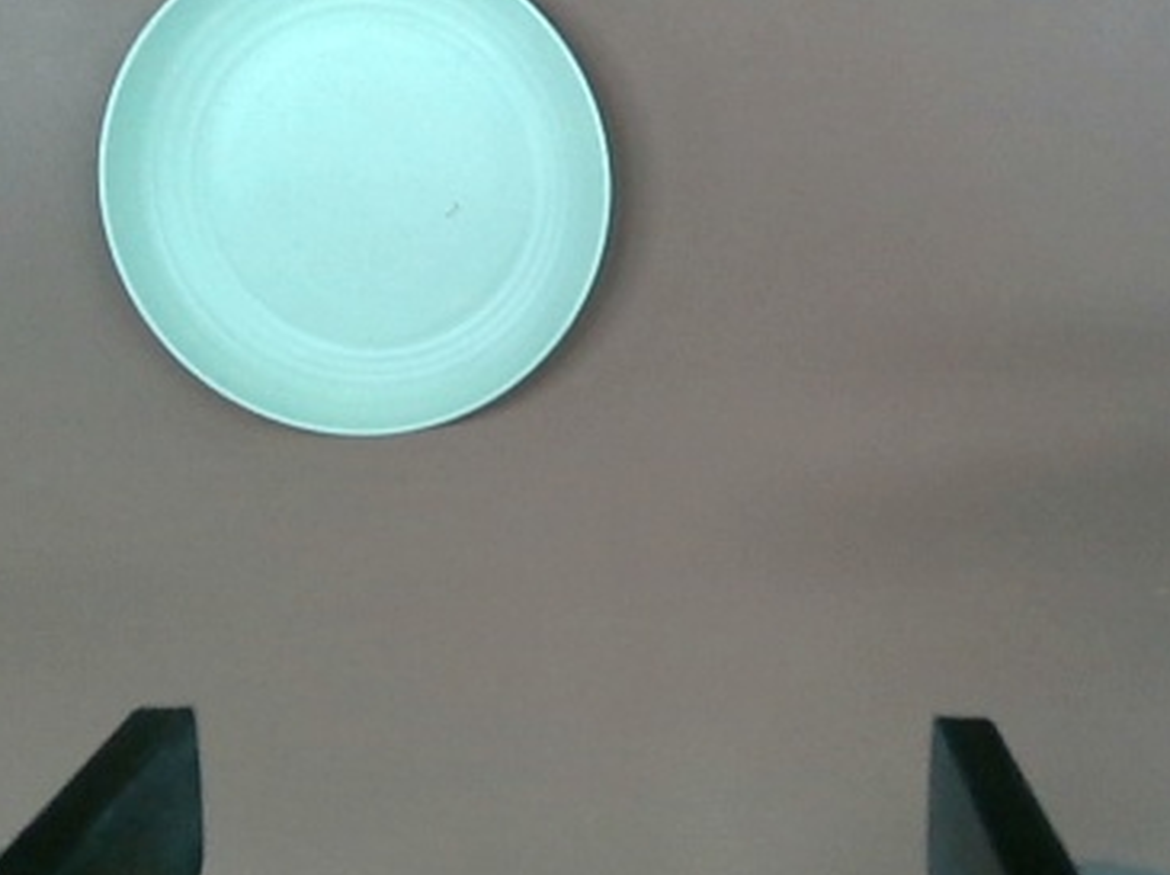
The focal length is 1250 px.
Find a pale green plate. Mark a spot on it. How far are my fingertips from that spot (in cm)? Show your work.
Where the fingertips would meet: pixel (577, 741), depth ≈ 16.4 cm
Pale green plate: pixel (354, 149), depth ≈ 57.2 cm
Forward = object depth - fingertip depth = 57.2 - 16.4 = 40.8 cm
Right of the fingertips ≈ -12.9 cm
Down from the fingertips ≈ -12.5 cm
Distance = √(forward² + right² + down²) = √(40.8² + (-12.9)² + (-12.5)²) = 44.6 cm
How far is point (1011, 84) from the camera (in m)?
0.58
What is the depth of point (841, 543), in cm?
61.5
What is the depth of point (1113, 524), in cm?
61.8
